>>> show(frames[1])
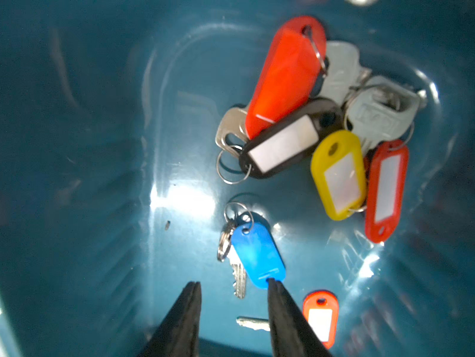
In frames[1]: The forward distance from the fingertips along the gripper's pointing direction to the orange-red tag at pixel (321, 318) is 1.6 cm.
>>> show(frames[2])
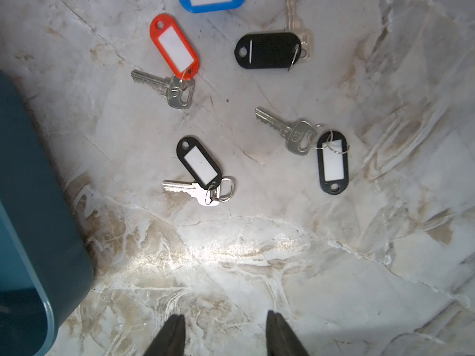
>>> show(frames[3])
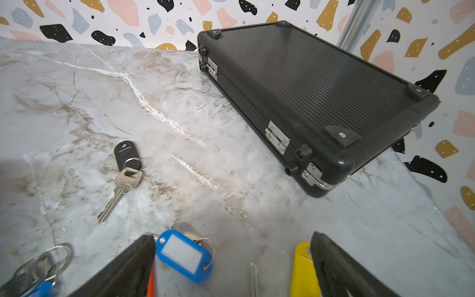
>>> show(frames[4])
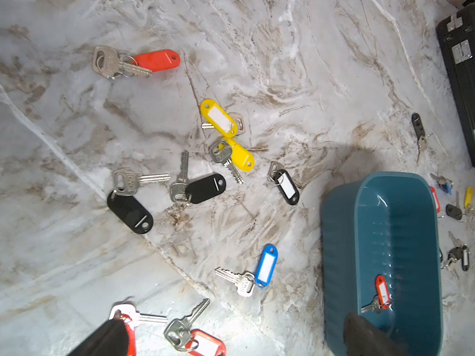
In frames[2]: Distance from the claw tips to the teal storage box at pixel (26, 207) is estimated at 16.7 cm.
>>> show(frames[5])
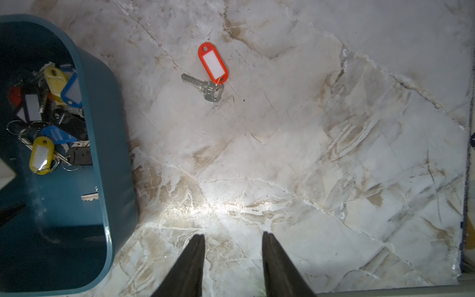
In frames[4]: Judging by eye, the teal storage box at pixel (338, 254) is 29.0 cm from the camera.
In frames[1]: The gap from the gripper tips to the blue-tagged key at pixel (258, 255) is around 2.5 cm.
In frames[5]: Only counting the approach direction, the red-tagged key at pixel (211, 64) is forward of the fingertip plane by 15.7 cm.
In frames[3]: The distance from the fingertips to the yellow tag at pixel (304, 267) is 8.2 cm.
